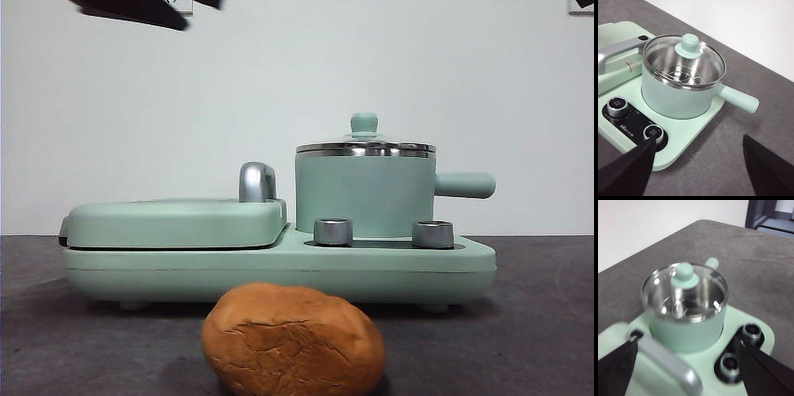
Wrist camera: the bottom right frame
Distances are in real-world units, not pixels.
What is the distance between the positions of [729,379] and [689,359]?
0.08m

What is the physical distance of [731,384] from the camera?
0.30 meters

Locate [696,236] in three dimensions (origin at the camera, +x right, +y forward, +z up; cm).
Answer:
(0.4, 82.7, 27.1)

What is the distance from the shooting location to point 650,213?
0.71 metres

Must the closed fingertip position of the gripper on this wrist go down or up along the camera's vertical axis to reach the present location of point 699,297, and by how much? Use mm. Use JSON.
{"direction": "up", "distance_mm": 31}

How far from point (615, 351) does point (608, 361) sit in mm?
11

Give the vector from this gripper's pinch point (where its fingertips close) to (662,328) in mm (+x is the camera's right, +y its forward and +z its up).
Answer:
(-49, 180, -20)

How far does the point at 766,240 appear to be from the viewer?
78.8 cm

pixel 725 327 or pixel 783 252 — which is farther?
pixel 783 252

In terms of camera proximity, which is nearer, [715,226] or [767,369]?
[767,369]

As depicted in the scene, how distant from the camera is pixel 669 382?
0.27 meters

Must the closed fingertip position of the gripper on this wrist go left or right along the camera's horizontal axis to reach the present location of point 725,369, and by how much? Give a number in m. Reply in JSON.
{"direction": "right", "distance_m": 0.052}

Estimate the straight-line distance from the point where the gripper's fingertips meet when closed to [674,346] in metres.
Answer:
0.22

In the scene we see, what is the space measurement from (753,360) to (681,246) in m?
0.72

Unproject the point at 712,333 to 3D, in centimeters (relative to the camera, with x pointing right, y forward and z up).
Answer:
(2.8, 32.5, -6.2)

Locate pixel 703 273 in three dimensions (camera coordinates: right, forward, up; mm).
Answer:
(16, 388, 51)

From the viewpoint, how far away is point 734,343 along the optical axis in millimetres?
349

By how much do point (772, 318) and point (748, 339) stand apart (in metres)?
0.16

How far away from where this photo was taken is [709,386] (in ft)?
0.96

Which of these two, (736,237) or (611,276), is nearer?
(611,276)

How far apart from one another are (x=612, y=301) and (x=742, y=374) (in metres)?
0.49

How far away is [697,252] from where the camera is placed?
723 mm

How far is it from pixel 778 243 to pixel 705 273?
1.729ft

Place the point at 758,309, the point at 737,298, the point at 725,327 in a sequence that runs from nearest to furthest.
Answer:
the point at 725,327 < the point at 758,309 < the point at 737,298

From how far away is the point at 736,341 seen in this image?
0.12 m

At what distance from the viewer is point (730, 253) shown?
719 millimetres

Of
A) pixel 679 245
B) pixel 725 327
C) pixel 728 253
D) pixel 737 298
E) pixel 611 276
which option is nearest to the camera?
pixel 725 327
